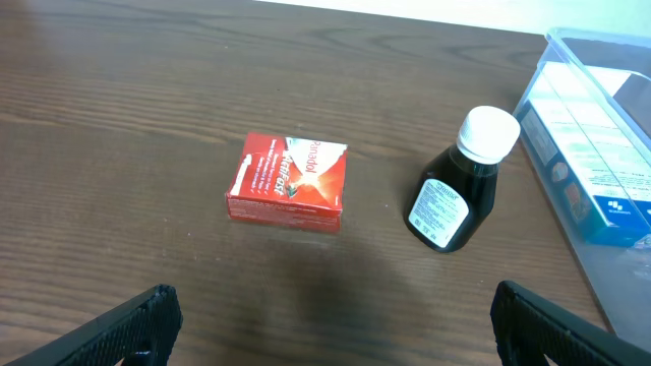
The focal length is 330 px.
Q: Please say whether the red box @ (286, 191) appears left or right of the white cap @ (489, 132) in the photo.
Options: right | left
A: left
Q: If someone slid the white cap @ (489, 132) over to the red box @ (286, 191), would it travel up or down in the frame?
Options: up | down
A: down
